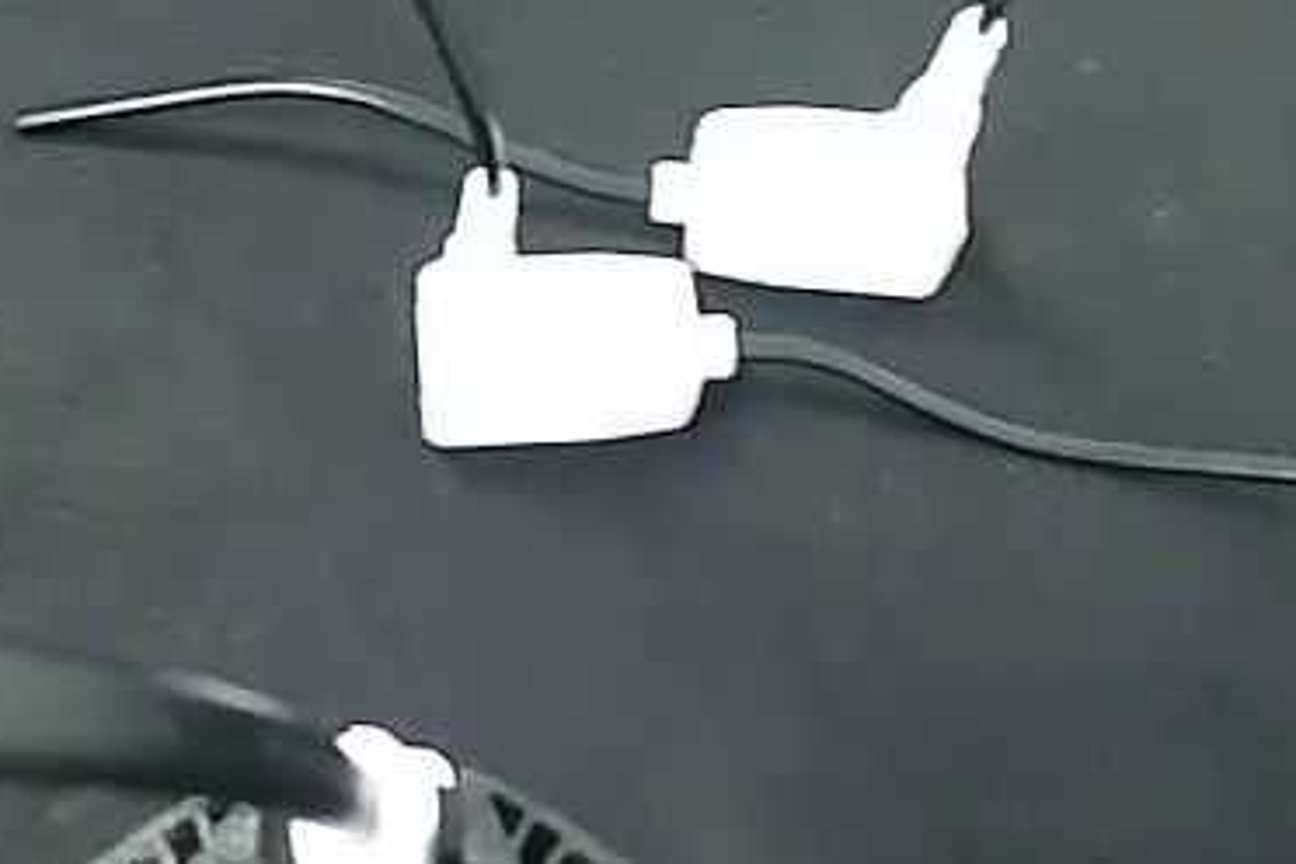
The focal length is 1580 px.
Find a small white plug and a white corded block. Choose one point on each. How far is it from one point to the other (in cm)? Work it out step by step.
Small white plug: pixel (541, 346), depth ≈ 26.9 cm
White corded block: pixel (792, 196), depth ≈ 28.6 cm
Difference in the image plane ≈ 5.5 cm
Depth difference = 28.6 − 26.9 = 1.7 cm
Total distance = √(difference in the image plane² + depth difference²) = √(5.5² + 1.7²) = 5.8 cm
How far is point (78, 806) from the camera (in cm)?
25.5
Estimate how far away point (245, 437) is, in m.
0.278
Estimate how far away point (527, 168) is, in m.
0.295
